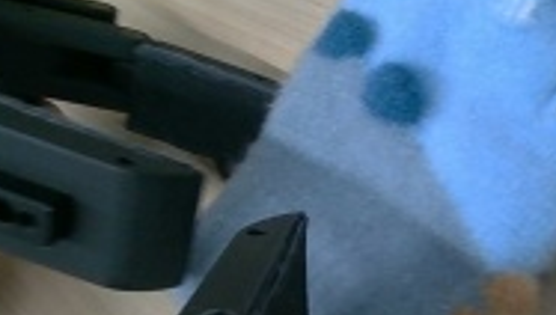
### What's the depth to the surface at [382, 138], in centimeters?
13.2

### How far does the camera sit from the surface at [266, 188], in centimeters?
14.1

### In the actual world, the surface at [120, 96] is how far from the surface at [266, 188], in centimeters?
5.4

### What distance is there between the surface at [382, 138] and the surface at [438, 262], in centimeters?
2.9

### Is it the surface at [120, 96] or the surface at [438, 262] that's closer to the camera?
surface at [438, 262]

